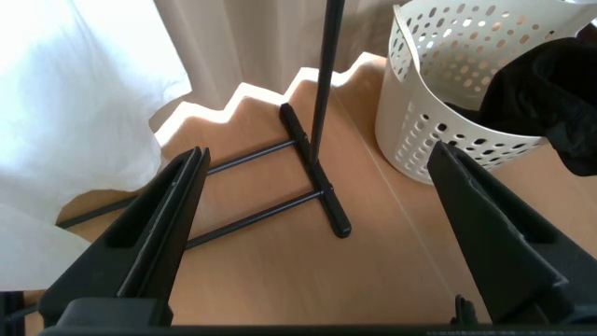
point column 381, row 65 depth estimate = 100.0 centimetres
sensor-to-point column 56, row 128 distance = 33.1 centimetres
depth order point column 342, row 148 vs point column 382, row 64 - farther = point column 382, row 64
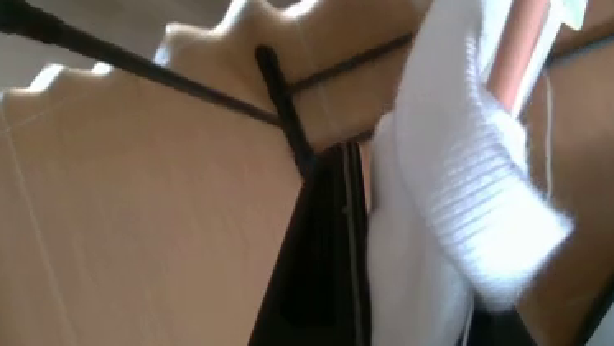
point column 585, row 299 depth estimate = 105.2 centimetres
sensor-to-point column 61, row 216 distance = 141.6 centimetres
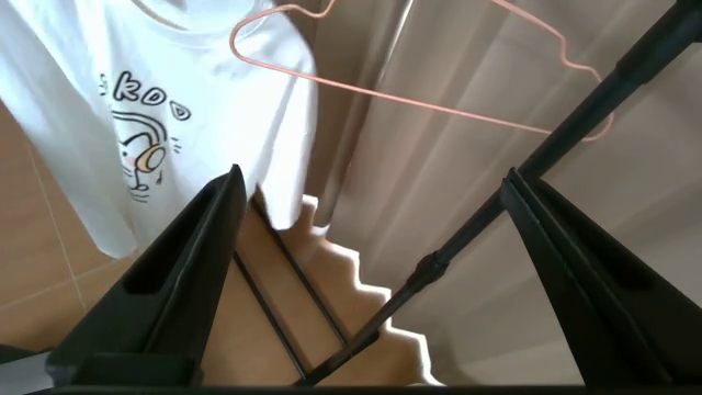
point column 246, row 293 depth estimate = 123.7 centimetres
sensor-to-point column 678, row 192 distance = 48.1 centimetres
